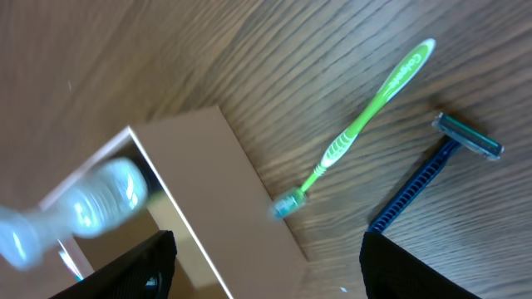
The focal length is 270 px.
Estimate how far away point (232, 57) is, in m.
0.246
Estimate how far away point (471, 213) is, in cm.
19.8
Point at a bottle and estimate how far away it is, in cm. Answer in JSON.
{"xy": [105, 196], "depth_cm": 19.2}
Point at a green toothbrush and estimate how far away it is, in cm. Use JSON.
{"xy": [291, 200], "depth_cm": 25.6}
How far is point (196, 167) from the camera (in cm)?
21.0
